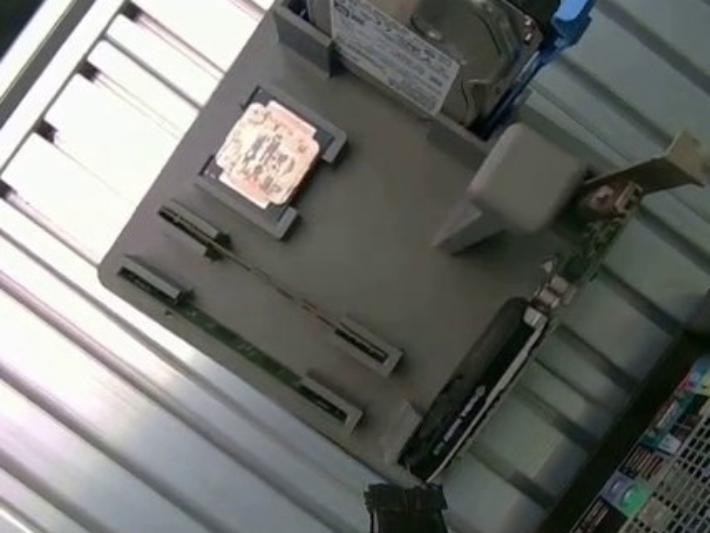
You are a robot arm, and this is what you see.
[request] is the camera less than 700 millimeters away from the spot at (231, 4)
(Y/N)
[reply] Y.
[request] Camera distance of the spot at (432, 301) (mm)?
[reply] 347
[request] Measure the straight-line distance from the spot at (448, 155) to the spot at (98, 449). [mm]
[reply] 247
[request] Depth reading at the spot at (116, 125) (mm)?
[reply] 363
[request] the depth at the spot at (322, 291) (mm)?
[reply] 347
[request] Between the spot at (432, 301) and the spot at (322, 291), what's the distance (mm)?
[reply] 58
